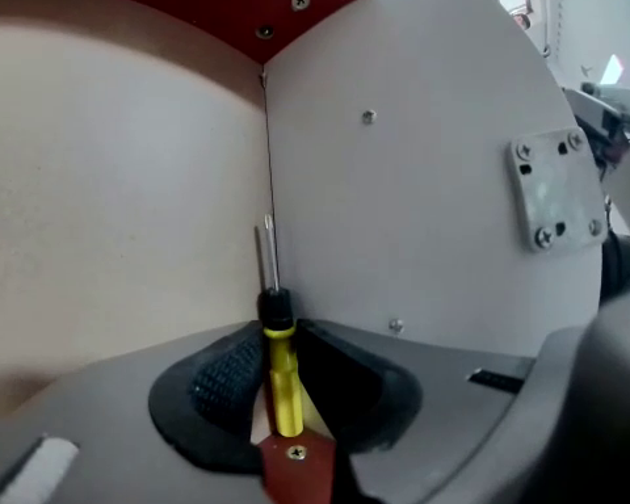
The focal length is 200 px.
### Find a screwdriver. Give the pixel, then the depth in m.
(x=282, y=387), 0.11 metres

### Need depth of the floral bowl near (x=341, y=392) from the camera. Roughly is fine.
I can't spot any floral bowl.

